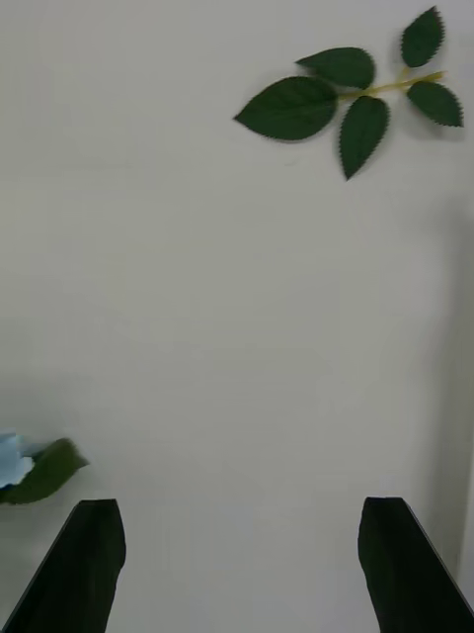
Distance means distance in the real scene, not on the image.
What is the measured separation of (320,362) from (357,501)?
4.46 inches

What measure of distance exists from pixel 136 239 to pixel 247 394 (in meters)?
0.152

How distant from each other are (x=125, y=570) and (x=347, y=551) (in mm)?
185

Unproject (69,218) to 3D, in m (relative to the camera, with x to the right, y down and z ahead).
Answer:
(-0.133, -0.082, 0.318)

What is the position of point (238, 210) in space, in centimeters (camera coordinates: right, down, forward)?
(0.5, -8.3, 30.1)

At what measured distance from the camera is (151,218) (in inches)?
12.18

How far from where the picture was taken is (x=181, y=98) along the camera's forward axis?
302mm

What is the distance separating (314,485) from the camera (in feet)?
0.997

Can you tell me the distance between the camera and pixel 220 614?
0.318 m

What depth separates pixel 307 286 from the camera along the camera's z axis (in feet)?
0.976

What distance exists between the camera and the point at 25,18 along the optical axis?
0.314 m

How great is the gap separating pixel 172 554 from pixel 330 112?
0.371 metres

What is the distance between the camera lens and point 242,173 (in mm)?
299

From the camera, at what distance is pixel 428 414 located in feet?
0.955

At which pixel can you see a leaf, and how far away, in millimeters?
(40, 470), 328 millimeters
